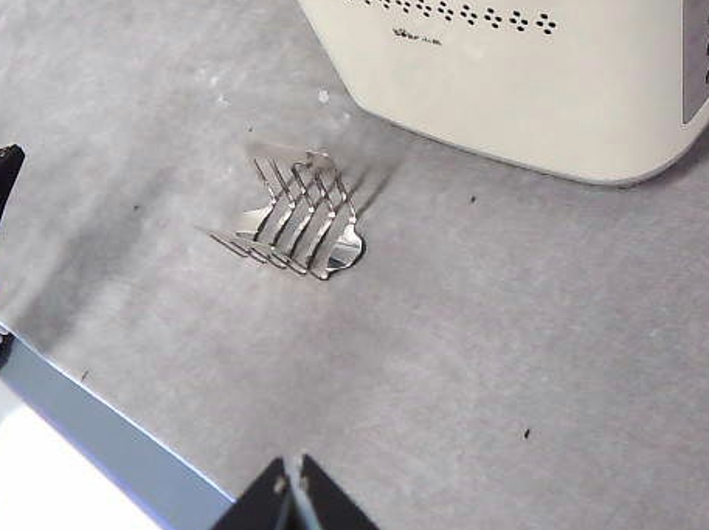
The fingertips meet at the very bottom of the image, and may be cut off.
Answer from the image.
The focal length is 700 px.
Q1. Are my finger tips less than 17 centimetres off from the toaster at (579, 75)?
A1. No.

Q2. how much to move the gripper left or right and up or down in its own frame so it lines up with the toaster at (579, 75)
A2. Right 13.7 centimetres, up 6.9 centimetres.

